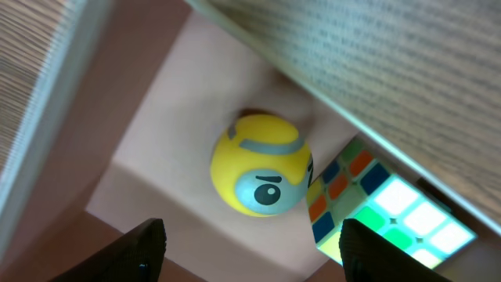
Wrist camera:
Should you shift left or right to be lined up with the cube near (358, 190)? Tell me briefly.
Easy: right.
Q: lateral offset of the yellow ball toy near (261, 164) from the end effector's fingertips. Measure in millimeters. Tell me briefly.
Best guess: 7 millimetres right.
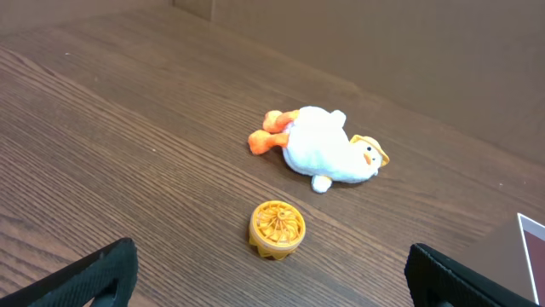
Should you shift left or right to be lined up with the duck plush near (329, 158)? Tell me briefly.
Easy: right.
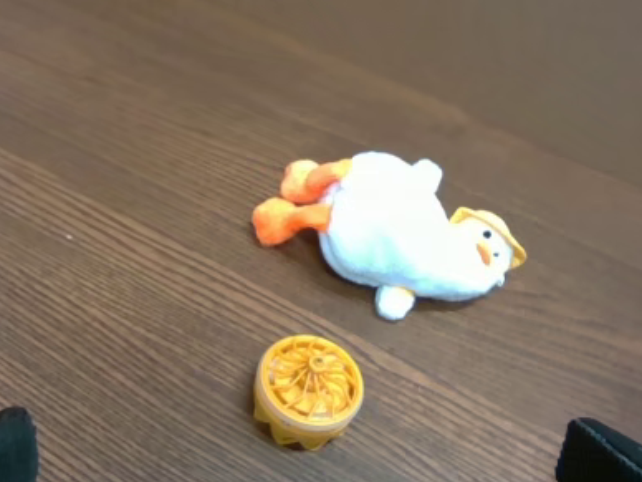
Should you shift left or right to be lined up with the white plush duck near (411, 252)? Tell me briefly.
Easy: right.
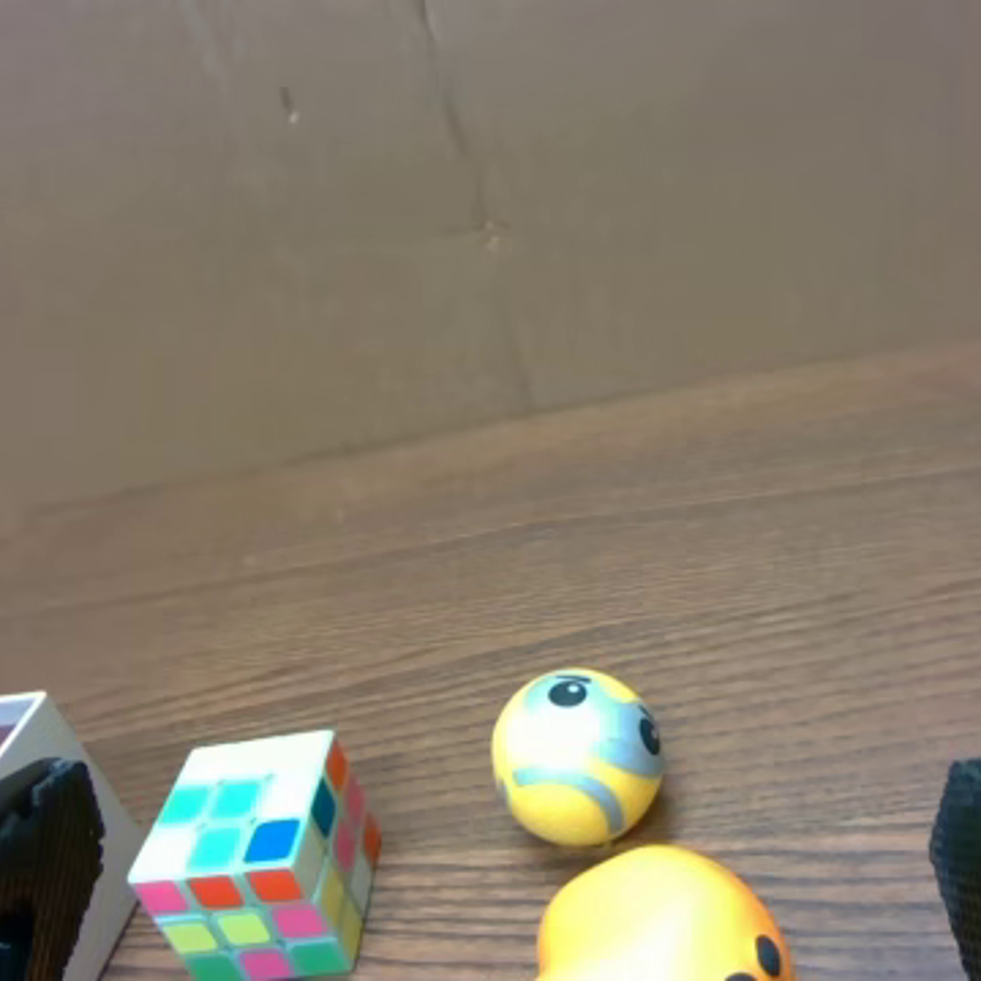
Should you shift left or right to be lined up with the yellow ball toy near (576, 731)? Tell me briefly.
Easy: right.
